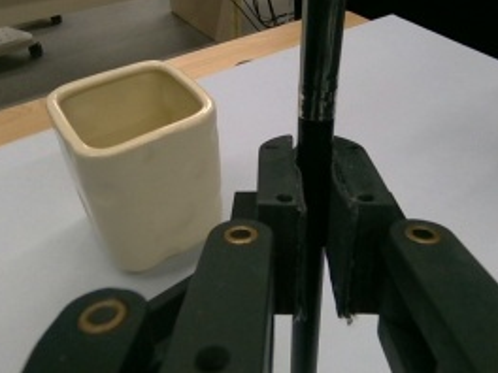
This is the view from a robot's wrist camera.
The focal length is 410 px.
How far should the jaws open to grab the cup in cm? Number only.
8.1
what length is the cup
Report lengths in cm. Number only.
12.3
